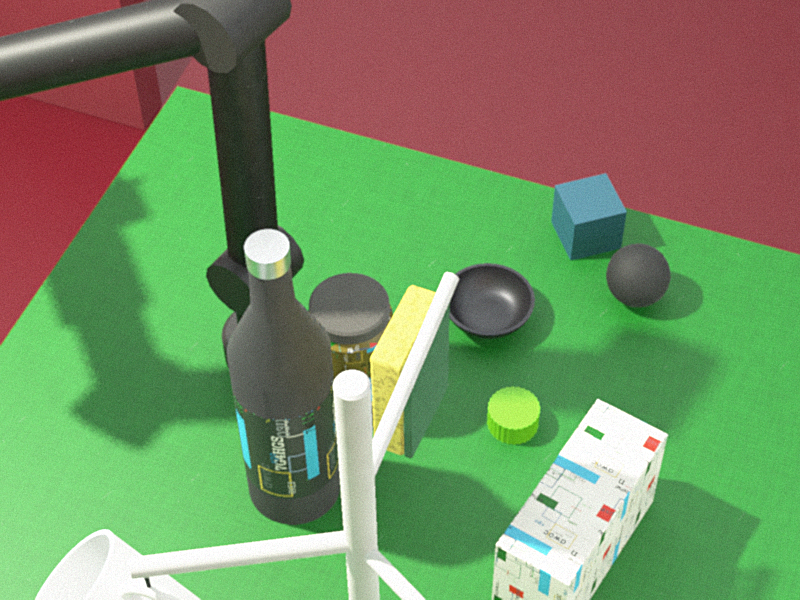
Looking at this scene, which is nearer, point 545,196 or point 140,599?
point 140,599

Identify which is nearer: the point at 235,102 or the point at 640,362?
the point at 235,102

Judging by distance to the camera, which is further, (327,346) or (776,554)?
(776,554)

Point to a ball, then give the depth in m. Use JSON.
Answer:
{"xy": [638, 275], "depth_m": 1.351}

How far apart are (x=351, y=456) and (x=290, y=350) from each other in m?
0.193

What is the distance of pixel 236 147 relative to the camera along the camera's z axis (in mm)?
1127

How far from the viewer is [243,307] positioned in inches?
49.71

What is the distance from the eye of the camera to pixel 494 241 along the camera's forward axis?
144.3cm

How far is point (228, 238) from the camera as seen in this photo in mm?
1224

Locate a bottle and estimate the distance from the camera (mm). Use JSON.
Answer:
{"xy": [283, 392], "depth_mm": 1112}

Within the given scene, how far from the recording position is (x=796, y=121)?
2664mm

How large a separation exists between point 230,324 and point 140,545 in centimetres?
20.9

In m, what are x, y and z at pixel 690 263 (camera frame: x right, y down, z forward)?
(0.266, -0.033, 1.424)

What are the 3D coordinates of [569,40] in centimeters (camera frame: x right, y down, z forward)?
(30.5, -46.7, 279.8)

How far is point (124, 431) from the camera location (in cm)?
131.4

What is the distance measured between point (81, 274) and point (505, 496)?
1.465ft

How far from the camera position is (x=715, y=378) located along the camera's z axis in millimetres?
1343

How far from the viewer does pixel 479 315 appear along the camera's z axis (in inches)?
54.46

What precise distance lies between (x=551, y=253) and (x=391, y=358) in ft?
1.465
